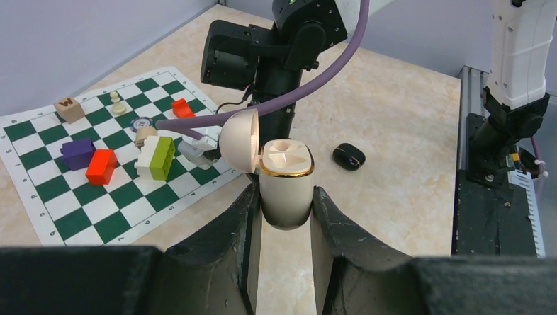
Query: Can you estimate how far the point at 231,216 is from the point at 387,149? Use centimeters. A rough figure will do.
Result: I'd say 51 cm.
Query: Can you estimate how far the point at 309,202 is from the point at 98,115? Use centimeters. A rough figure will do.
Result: I'd say 56 cm.
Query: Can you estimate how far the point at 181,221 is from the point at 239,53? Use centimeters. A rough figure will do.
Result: I'd say 25 cm.
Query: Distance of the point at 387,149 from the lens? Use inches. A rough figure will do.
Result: About 22 in.
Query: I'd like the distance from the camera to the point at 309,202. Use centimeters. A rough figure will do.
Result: That's 12 cm.
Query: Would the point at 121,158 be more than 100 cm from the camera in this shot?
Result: no
